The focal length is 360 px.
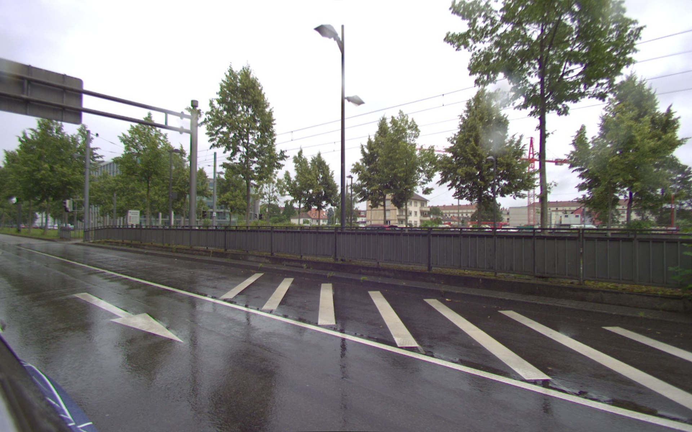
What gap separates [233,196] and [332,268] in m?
49.9

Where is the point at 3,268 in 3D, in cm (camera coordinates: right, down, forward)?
(-1188, 183, 1267)

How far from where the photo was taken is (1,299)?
734 centimetres

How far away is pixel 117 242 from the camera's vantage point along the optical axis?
21768 mm

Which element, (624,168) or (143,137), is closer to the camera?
(624,168)

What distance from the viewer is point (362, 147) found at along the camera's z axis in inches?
1435

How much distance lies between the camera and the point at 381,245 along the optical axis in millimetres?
8810

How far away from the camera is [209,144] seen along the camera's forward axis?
496 inches

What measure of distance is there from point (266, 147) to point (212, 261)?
494cm

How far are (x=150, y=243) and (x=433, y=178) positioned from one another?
15.8 meters

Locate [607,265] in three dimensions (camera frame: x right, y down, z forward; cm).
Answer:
(436, 80, 589)

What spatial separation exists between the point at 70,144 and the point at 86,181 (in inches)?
242

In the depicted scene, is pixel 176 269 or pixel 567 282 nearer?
pixel 567 282

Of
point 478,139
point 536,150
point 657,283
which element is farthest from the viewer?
point 478,139

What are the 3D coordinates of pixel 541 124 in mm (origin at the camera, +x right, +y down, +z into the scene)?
(3901, -1710, 6981)

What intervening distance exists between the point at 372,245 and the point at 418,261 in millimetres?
1375

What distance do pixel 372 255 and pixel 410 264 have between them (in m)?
1.12

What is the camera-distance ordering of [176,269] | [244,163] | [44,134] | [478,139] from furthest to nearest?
[44,134]
[478,139]
[176,269]
[244,163]

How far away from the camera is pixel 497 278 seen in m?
6.99

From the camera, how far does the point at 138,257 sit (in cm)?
1675

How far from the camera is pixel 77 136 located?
32373 millimetres

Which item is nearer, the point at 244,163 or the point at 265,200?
the point at 244,163

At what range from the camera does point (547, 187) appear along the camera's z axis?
6.87 m
